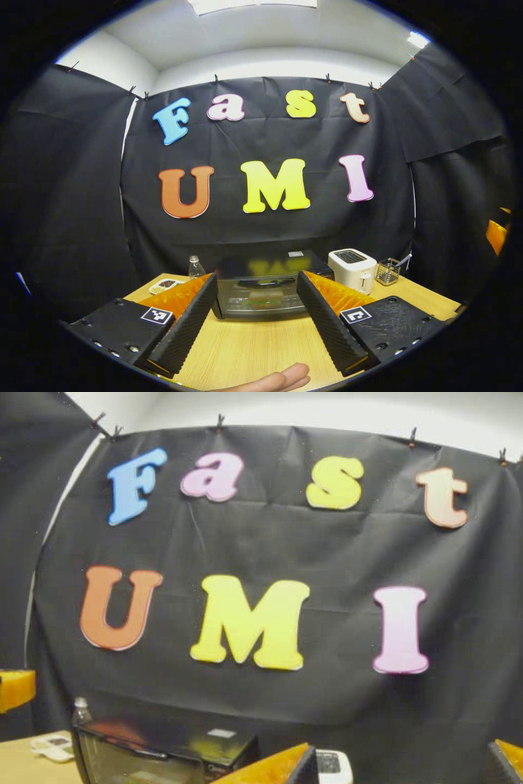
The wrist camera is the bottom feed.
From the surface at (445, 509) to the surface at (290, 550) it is 574 millimetres.
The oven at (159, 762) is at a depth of 541 millimetres.
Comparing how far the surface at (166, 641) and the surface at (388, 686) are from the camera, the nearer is the surface at (388, 686).
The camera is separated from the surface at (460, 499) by 1019 millimetres.
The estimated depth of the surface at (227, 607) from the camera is 1049 millimetres.
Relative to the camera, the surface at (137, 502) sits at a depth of 1163 millimetres.
